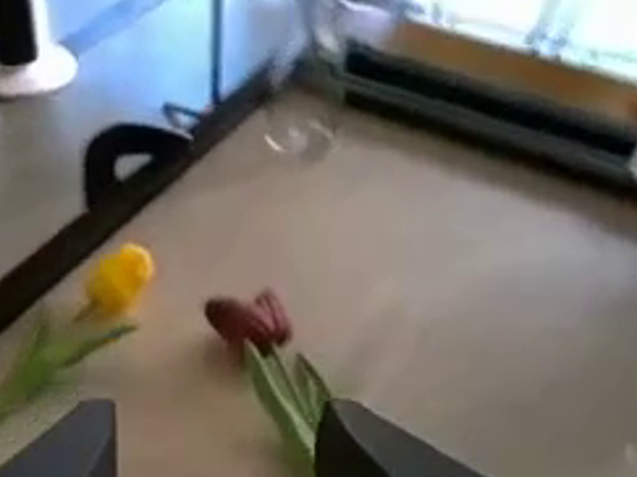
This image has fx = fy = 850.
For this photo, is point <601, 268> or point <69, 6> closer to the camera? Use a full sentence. In the depth comparison of point <601, 268> and point <69, 6>, the closer one is point <601, 268>.
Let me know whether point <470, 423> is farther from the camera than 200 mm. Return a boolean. True
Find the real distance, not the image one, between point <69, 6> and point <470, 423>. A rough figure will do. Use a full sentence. Measured in 3D, the distance from point <69, 6> to point <470, 423> is 2442 mm.
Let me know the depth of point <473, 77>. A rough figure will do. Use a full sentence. Relative to the camera, point <473, 77> sits at a depth of 761 mm.
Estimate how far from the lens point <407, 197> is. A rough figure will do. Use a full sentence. Measured from the camera, point <407, 197> is 646 mm away.
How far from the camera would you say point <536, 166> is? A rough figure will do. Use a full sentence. From where the picture was taken, point <536, 166> is about 690 mm away.
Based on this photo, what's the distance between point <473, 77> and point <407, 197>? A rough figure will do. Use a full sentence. The actual distance between point <473, 77> and point <407, 197> is close to 168 mm.
